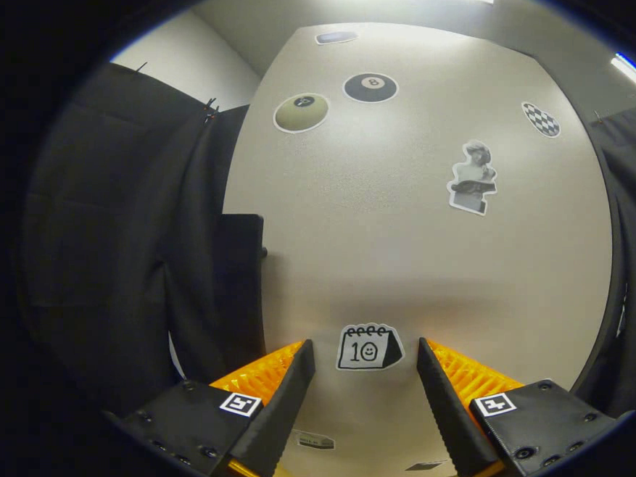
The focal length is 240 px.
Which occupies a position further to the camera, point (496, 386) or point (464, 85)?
point (464, 85)

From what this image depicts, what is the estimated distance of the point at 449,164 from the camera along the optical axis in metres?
0.137

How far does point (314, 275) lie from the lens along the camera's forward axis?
0.141 m

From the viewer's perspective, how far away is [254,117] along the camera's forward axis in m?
0.174

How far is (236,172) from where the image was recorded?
16.6 centimetres

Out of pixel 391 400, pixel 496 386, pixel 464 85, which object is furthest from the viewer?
pixel 464 85

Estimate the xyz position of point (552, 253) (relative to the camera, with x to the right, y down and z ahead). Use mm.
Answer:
(178, 11, 109)

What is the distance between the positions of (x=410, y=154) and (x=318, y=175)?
0.218ft

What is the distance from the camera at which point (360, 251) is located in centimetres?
13.8

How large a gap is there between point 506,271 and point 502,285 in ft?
0.038

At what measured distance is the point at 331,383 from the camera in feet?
0.419

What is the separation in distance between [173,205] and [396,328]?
21.8cm

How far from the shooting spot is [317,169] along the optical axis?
0.153m

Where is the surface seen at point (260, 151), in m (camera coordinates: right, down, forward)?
(-0.047, -0.075, 0.164)

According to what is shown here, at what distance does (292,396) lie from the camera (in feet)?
0.282

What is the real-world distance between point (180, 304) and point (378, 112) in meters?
0.241

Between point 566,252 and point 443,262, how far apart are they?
122 millimetres

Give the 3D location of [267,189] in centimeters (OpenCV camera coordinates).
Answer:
(-3.7, -3.9, 15.7)

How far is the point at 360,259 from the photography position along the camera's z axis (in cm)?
13.8

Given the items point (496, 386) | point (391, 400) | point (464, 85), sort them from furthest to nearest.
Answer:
point (464, 85), point (391, 400), point (496, 386)

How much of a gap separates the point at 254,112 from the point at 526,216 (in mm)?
246

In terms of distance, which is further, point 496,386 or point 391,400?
point 391,400

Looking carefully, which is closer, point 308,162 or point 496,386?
point 496,386
